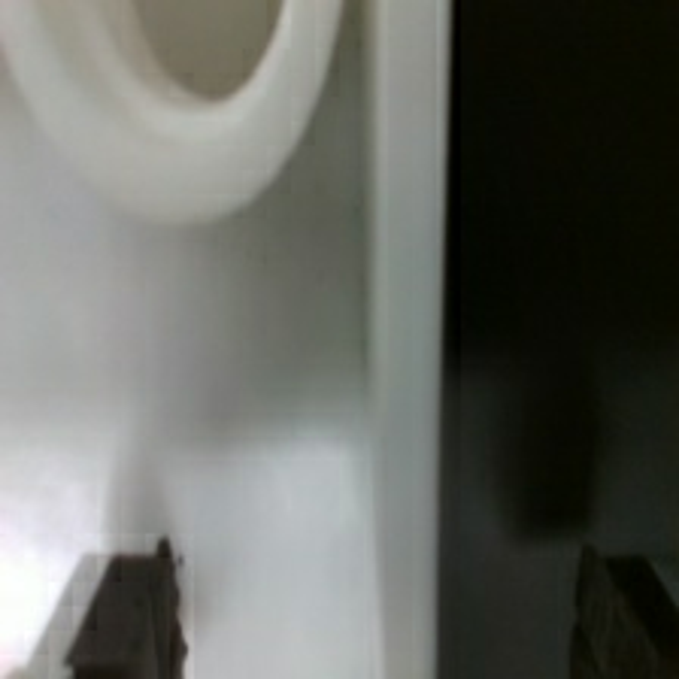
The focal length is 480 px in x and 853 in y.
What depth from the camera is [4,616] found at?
0.336 feet

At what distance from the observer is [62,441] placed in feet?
0.32
